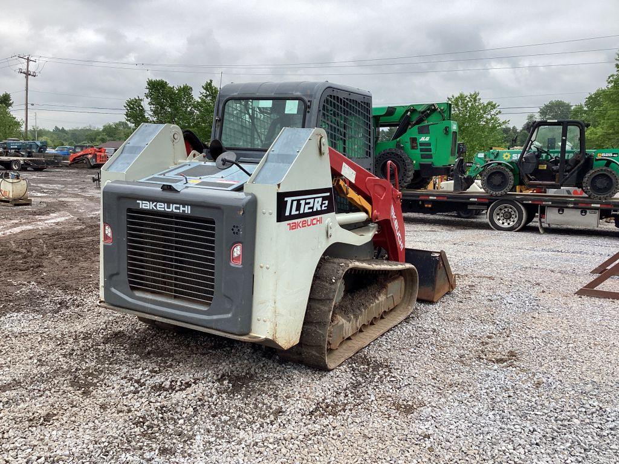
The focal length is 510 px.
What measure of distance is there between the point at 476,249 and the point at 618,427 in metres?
7.17

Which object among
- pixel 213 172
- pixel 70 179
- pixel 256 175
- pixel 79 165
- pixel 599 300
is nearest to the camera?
pixel 256 175

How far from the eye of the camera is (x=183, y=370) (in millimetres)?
4078

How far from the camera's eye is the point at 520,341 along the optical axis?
508 centimetres

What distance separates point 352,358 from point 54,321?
120 inches

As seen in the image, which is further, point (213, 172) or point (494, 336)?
point (494, 336)

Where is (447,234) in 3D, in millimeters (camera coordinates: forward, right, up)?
(12828, 3469, -68)

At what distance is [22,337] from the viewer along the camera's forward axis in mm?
4727

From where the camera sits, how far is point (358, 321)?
4.76 m

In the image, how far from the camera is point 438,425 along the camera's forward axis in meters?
3.43

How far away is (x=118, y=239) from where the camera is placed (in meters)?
3.97

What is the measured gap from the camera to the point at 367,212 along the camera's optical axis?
506 centimetres

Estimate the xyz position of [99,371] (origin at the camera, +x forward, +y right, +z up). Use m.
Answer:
(4.04, -1.66, -1.10)

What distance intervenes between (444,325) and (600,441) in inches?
89.4

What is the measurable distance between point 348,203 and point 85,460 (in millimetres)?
3192

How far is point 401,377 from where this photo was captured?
4.14 meters

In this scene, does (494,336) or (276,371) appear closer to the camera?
(276,371)

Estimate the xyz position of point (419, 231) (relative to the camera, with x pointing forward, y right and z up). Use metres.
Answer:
(13.59, 2.92, 0.02)

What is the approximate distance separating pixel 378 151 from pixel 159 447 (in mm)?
14123

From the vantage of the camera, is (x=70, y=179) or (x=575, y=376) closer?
(x=575, y=376)

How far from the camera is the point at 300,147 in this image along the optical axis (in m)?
3.67

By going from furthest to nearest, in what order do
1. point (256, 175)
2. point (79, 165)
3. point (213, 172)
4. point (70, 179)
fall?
point (79, 165), point (70, 179), point (213, 172), point (256, 175)

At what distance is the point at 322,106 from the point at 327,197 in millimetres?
1111
